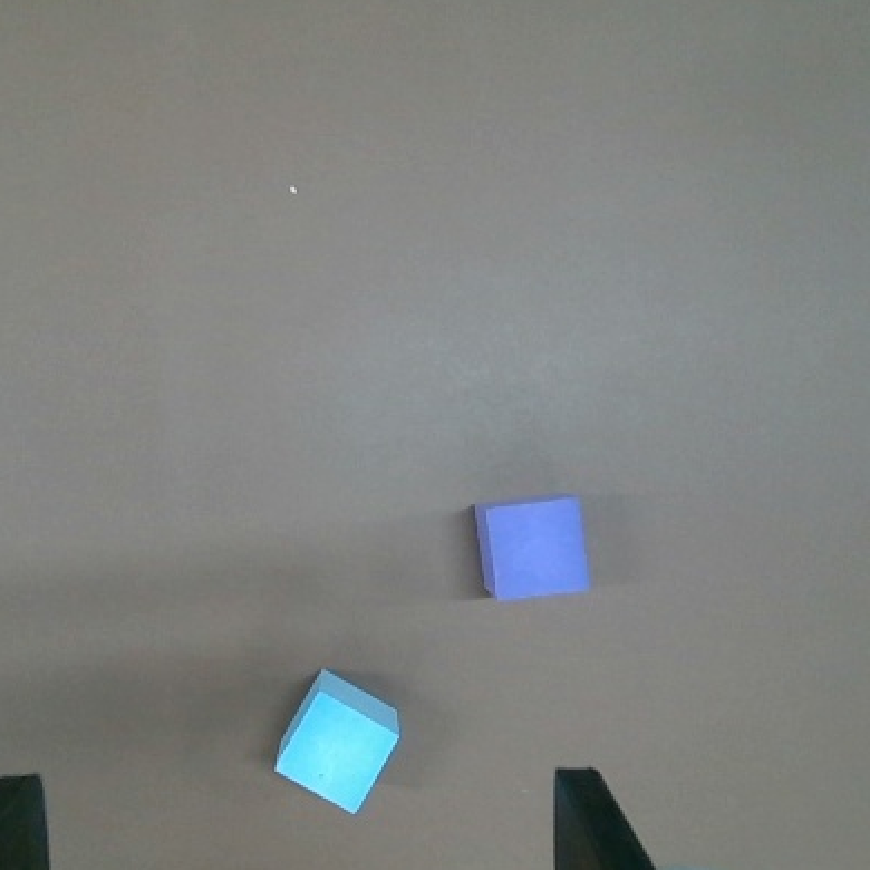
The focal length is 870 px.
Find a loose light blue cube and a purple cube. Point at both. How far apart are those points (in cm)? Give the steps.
Loose light blue cube: pixel (335, 743), depth ≈ 55.0 cm
Purple cube: pixel (532, 547), depth ≈ 54.5 cm
Gap in the image plane ≈ 17.7 cm
Depth gap = 55.0 − 54.5 = 0.5 cm
Distance = √(gap in the image plane² + depth gap²) = √(17.7² + 0.5²) = 17.7 cm
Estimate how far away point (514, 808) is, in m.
0.61
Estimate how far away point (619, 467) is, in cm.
60.3
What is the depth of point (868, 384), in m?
0.60
